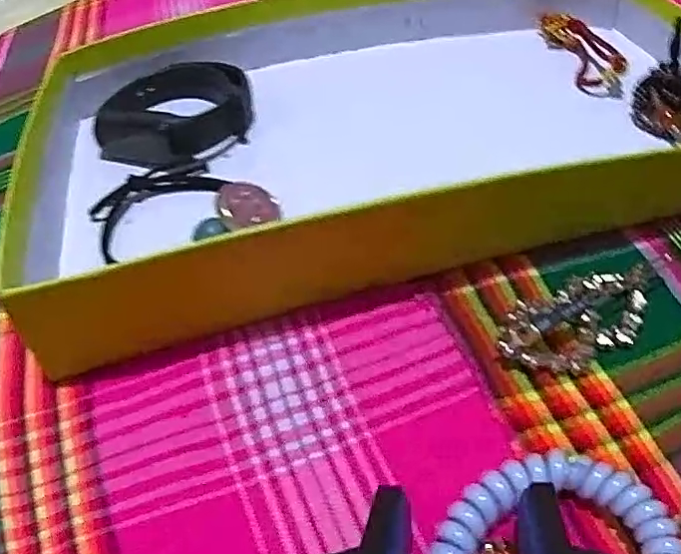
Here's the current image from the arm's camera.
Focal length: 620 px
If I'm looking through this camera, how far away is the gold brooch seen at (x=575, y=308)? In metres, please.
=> 0.156 m
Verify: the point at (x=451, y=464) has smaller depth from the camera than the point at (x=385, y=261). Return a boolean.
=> True
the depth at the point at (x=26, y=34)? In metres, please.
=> 0.344 m
